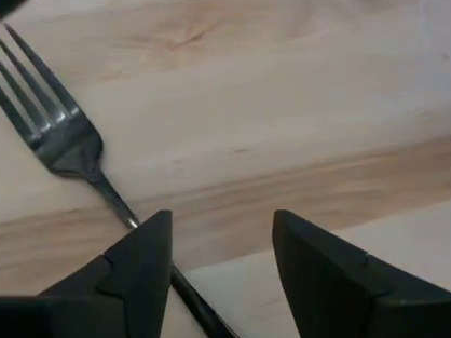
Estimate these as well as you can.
What's the left-right separation from the fingertips to the silver fork at (57, 131), in inches? Tell me briefly.
Estimate: 2.6 inches to the left.

In the camera on the hand, the silver fork at (57, 131) is how much up or down from the gripper center line, in inches? Tell me briefly.
A correction of 0.8 inches up.

Would the silver fork at (57, 131) remain out ahead of the end effector after it moves 3 inches forward?
No

